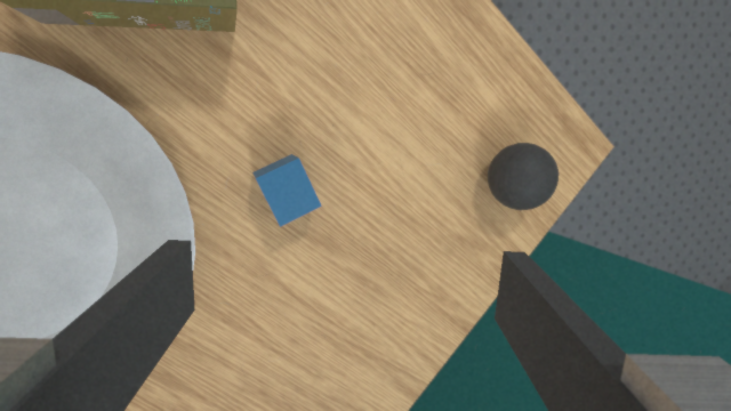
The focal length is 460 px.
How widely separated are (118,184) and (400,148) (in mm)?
206

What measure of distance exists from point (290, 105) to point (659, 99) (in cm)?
141.1

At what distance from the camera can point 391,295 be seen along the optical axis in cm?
39.1

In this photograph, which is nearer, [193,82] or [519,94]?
[193,82]

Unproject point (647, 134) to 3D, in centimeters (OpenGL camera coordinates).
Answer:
(84.7, 21.5, -137.8)

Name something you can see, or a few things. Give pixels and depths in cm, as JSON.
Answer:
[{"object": "ball", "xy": [523, 176], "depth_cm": 34.8}, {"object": "block", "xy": [287, 188], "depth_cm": 31.1}]

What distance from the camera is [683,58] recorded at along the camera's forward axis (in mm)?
1367

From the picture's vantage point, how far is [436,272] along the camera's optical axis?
39.9 cm

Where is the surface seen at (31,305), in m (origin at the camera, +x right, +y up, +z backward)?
(-0.226, -0.067, -0.309)

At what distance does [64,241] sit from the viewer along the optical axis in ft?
1.01

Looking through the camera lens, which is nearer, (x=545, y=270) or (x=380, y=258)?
(x=380, y=258)

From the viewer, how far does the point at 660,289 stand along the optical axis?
2.059ft

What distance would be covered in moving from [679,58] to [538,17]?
505 millimetres

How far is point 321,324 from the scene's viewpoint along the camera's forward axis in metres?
0.38

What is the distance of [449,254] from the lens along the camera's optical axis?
40.0 cm

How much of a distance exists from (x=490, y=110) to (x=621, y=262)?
459 mm

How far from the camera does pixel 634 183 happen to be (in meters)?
1.40

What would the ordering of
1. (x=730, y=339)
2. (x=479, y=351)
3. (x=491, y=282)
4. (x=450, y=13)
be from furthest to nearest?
(x=479, y=351) → (x=730, y=339) → (x=491, y=282) → (x=450, y=13)
